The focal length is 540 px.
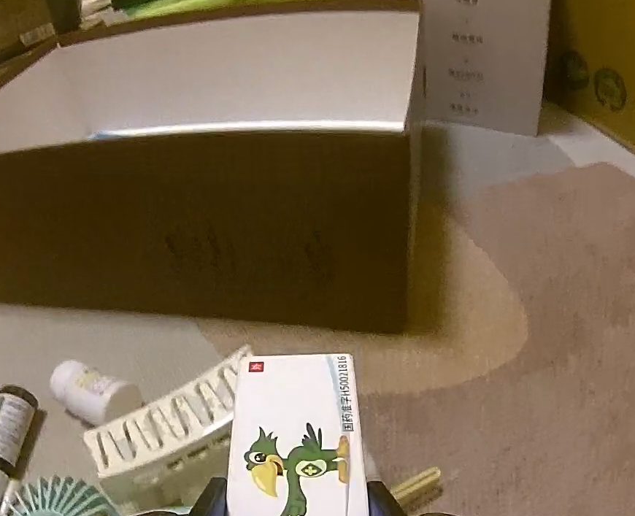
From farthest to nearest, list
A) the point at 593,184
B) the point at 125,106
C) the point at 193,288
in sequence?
the point at 125,106 → the point at 593,184 → the point at 193,288

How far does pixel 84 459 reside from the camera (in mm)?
244

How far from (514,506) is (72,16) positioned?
72.5cm

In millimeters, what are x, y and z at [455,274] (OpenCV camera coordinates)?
(83, 9, 323)

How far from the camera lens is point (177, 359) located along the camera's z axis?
11.44 inches

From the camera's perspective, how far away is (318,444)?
135mm

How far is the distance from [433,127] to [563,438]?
12.27 inches

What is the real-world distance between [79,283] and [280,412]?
21.6 centimetres

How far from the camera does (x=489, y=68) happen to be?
0.428m

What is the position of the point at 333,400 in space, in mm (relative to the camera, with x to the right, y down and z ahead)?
(4, 39, 149)

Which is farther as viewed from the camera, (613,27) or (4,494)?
(613,27)

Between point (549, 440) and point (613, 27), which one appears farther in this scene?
point (613, 27)

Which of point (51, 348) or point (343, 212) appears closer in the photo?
point (343, 212)

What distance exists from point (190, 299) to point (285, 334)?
0.190 ft

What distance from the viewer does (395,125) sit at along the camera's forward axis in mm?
469

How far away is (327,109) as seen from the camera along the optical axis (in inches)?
18.67

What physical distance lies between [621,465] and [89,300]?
0.315m

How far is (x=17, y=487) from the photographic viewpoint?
230 mm

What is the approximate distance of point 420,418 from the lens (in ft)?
0.819

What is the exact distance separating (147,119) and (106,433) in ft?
1.252

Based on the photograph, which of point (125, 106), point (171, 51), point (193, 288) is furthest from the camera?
point (125, 106)

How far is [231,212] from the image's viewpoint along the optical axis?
0.837ft

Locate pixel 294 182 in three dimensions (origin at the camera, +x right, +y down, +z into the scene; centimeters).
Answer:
(-1.0, -3.3, 23.8)
